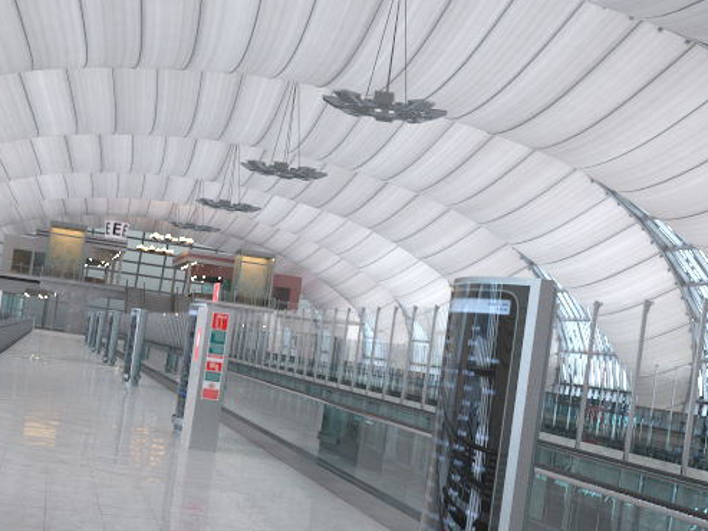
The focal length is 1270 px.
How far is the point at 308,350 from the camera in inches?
927

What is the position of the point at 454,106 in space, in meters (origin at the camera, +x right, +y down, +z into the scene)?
(3.94, -6.21, 50.40)

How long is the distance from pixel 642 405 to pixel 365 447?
3.22 meters

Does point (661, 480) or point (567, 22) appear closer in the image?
point (661, 480)

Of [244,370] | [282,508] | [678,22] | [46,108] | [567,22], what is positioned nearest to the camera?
[282,508]

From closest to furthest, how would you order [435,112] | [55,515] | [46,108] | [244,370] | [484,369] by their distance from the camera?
1. [484,369]
2. [55,515]
3. [244,370]
4. [435,112]
5. [46,108]

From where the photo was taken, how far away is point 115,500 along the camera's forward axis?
33.9 ft

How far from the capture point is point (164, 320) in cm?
5453

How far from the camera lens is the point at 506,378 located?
563 cm

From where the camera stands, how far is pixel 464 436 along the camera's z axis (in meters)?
5.81

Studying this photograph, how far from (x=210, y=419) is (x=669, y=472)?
8.09 metres

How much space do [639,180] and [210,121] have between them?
2309cm

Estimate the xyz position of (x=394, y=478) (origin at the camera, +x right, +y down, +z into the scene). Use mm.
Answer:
(359, 1909, 11327)

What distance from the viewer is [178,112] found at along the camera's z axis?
208 feet

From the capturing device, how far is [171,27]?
44766mm

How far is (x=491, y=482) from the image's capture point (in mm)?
5604

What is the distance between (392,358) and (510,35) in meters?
28.9

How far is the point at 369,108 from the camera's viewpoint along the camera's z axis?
4029cm

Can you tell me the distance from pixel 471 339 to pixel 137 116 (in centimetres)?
5933

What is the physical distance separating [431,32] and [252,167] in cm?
1549

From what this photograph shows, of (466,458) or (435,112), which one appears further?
(435,112)

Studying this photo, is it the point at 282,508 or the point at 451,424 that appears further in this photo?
the point at 282,508

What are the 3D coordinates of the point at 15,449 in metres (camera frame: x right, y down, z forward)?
(-3.52, 1.91, 13.07)
